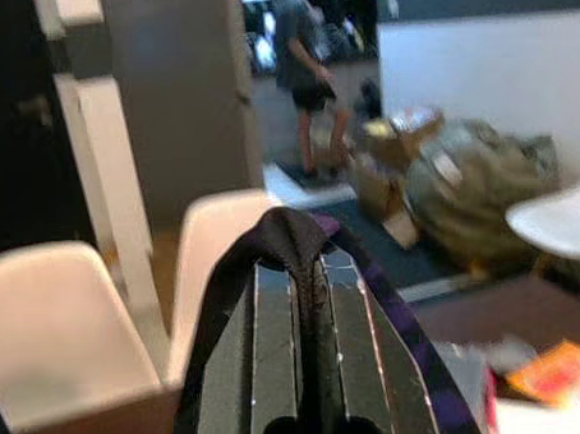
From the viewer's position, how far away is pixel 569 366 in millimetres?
666

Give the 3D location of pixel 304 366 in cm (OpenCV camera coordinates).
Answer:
(0.2, 2.4, 8.5)

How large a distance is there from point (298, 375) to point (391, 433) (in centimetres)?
1.4

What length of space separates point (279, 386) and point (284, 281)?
0.081ft

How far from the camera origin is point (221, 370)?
0.237 feet

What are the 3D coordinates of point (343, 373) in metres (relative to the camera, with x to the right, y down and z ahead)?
(0.007, 0.021, 0.071)

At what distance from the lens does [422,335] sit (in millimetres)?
122

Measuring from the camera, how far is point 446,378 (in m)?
0.113

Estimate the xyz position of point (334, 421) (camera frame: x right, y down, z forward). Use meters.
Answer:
(0.006, 0.026, 0.068)

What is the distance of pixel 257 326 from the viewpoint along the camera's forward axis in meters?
0.079

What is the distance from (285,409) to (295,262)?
0.035 metres

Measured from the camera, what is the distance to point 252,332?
0.078 meters

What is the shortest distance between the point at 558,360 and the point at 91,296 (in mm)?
795

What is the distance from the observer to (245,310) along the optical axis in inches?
3.28

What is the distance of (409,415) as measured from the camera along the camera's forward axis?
68 mm

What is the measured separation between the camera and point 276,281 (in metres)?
0.091
